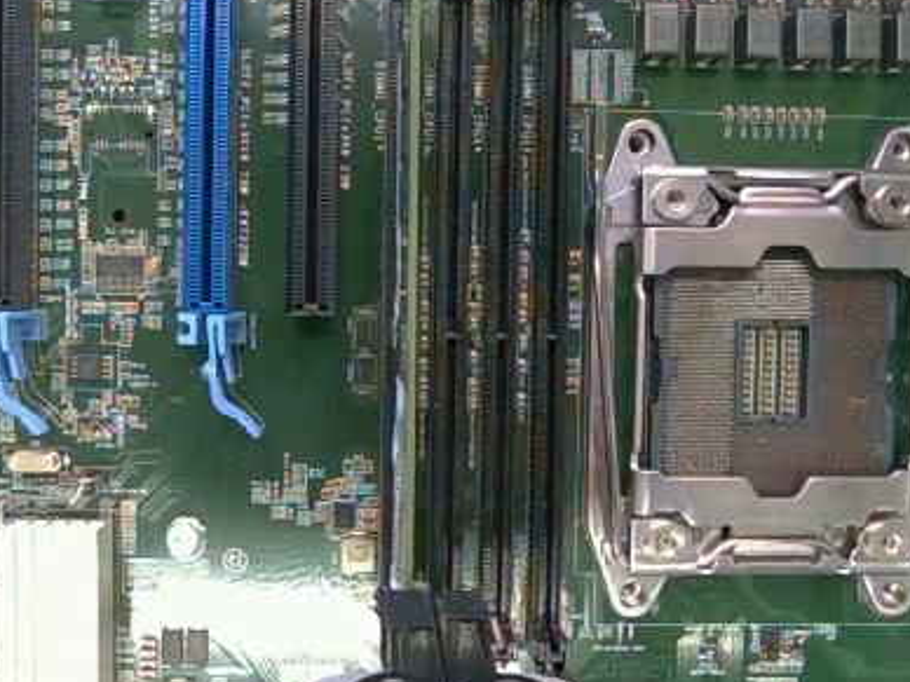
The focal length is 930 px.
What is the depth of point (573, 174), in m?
0.190
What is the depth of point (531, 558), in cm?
19.1
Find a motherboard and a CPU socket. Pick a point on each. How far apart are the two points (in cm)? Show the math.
Motherboard: pixel (238, 202), depth ≈ 18.9 cm
CPU socket: pixel (779, 420), depth ≈ 19.0 cm
Gap across the image ≈ 12.0 cm
Depth gap = 19.0 - 18.9 = 0.1 cm
Straight-line distance = √(gap across the image² + depth gap²) = √(12.0² + 0.1²) = 12.0 cm
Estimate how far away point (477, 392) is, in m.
0.190
